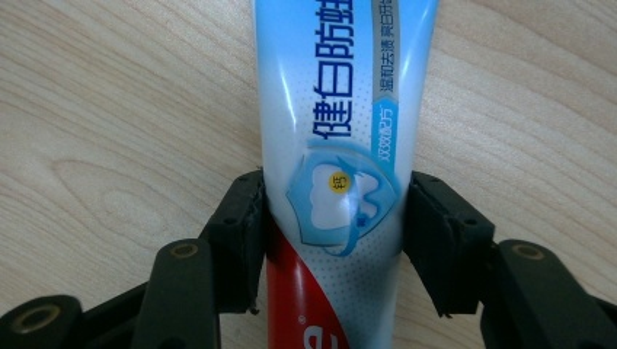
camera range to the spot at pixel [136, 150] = 10.8 cm.
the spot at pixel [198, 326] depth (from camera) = 4.7 cm.
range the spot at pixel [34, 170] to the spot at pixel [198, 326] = 10.4 cm.
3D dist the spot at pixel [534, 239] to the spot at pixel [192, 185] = 12.2 cm.
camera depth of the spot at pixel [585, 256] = 11.2 cm.
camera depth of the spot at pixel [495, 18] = 9.9 cm.
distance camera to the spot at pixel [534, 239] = 11.1 cm.
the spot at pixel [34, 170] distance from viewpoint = 11.0 cm.
